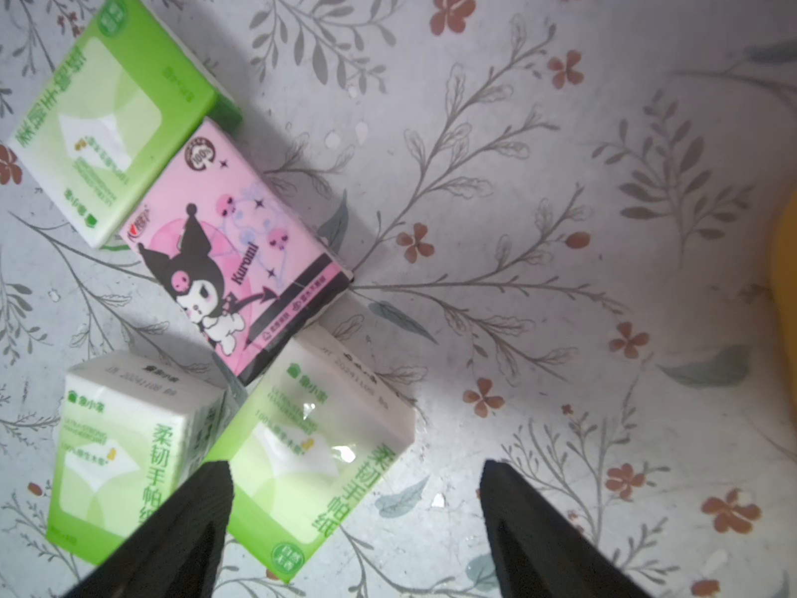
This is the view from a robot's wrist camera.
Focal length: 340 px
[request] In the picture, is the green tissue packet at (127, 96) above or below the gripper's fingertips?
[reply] Above
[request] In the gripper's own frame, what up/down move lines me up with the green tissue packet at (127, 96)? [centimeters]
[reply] Up 9.3cm
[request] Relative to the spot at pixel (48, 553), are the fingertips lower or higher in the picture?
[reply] Higher
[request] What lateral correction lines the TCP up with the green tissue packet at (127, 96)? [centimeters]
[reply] Left 8.0cm
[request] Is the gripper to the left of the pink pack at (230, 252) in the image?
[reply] Nope
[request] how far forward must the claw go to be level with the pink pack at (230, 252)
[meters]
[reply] 0.046m
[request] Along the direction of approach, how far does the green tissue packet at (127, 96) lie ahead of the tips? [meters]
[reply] 0.069m
